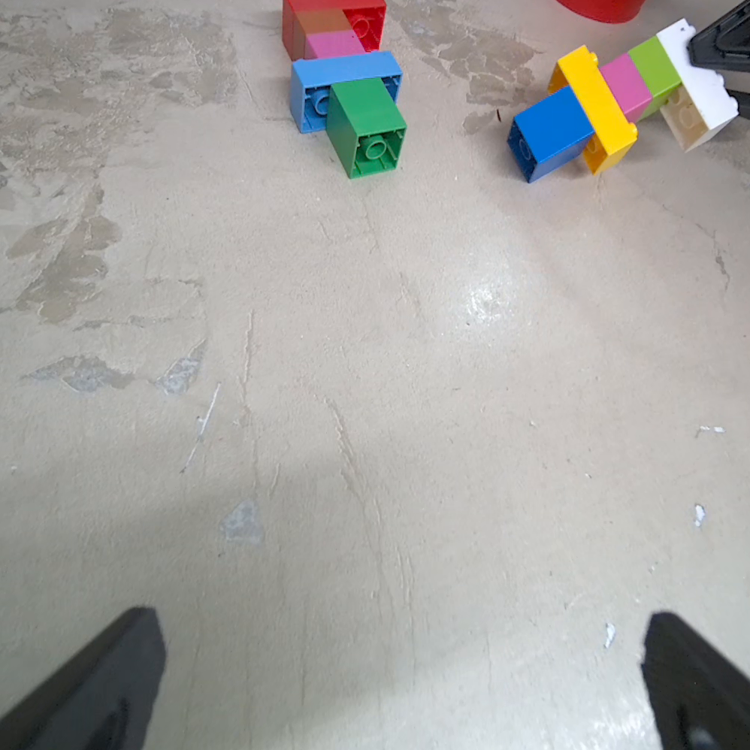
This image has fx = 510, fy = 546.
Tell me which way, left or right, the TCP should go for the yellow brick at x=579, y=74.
right

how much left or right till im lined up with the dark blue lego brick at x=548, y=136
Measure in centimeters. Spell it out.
eight centimetres right

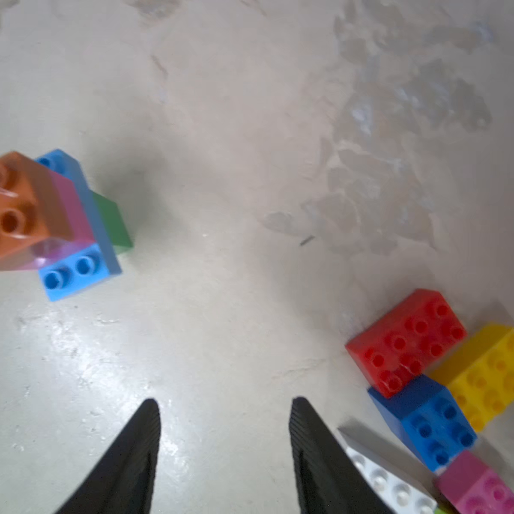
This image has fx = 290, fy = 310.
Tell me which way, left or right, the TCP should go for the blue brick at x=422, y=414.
right

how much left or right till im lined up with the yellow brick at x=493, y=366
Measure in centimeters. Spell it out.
seventeen centimetres right

